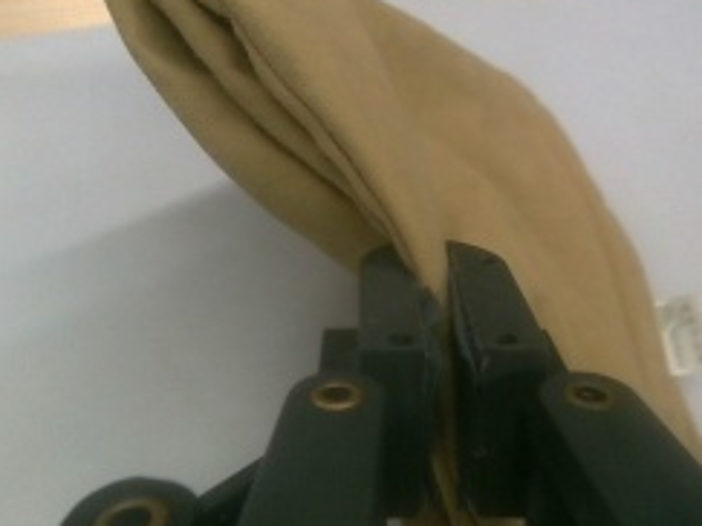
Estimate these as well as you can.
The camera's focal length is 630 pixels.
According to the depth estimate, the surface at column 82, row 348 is 17.2 centimetres from the camera.
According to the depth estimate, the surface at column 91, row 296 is 18.1 centimetres from the camera.
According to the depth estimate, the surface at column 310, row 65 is 10.7 centimetres from the camera.
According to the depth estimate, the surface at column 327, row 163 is 11.1 centimetres from the camera.
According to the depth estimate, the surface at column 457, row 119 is 19.4 centimetres from the camera.
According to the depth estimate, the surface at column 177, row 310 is 18.5 centimetres from the camera.
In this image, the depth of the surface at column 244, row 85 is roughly 11.5 centimetres.
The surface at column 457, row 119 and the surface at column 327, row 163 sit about 9.5 centimetres from each other.
